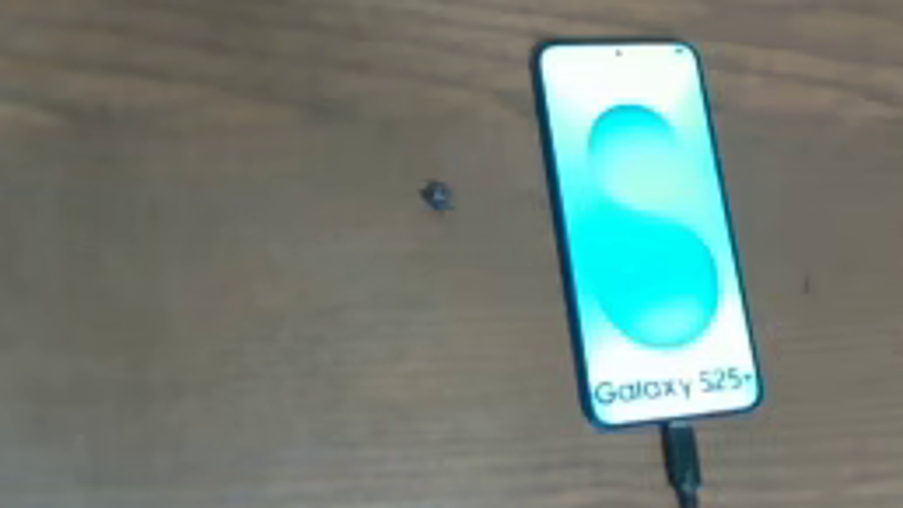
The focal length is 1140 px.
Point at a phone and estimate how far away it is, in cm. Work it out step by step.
Pixel: (635, 173)
Edges: (613, 42), (676, 419)
Apparent span = sqrt((676 - 613)^2 + (419 - 42)^2) = 382 px
Actual span: about 15.8 cm
Depth = focal length * actual span / apparent span = 1140 * 15.8 / 382 = 47.2 cm
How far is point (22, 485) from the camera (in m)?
0.380
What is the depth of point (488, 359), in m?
0.438
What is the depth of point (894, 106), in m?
0.529
